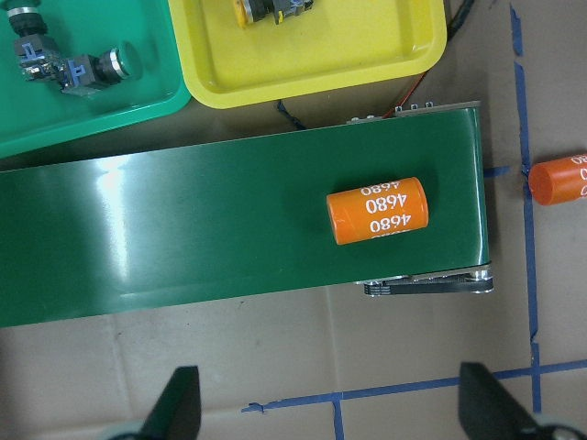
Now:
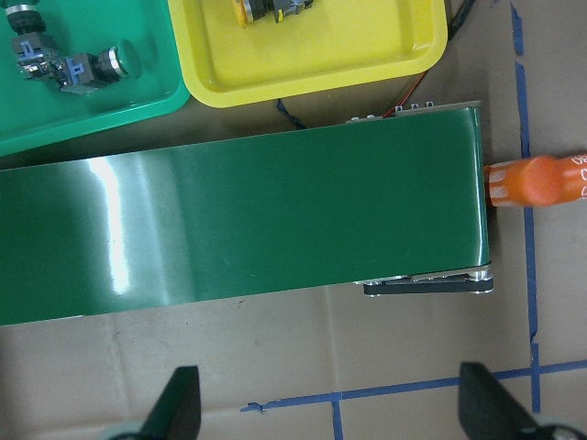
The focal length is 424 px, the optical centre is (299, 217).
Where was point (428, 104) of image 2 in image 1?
[428, 104]
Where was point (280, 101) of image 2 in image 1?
[280, 102]
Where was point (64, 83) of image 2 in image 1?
[66, 85]
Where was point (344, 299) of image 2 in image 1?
[345, 299]
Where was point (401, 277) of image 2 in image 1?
[401, 277]
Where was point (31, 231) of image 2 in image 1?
[33, 232]
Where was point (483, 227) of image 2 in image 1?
[483, 227]
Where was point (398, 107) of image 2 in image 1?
[398, 108]
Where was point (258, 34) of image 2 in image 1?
[258, 35]
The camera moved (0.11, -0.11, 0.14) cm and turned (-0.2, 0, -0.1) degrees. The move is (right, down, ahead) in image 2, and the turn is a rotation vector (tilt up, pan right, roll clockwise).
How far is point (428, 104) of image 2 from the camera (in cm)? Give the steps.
In image 1: (428, 104)
Lens distortion: small
With the camera's turn undone = (428, 104) rotated by (0.2, 0, 0.1) degrees = (428, 103)
Parallax in y = 103 - 104 = -1 px, too small to triangulate
Estimated depth: about 39.4 cm
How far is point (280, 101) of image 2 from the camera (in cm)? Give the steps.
In image 1: (280, 102)
Lens distortion: small
With the camera's turn undone = (280, 102) rotated by (0.2, 0, 0.1) degrees = (280, 100)
Parallax in y = 100 - 101 = -1 px, too small to triangulate
Estimated depth: about 45.1 cm
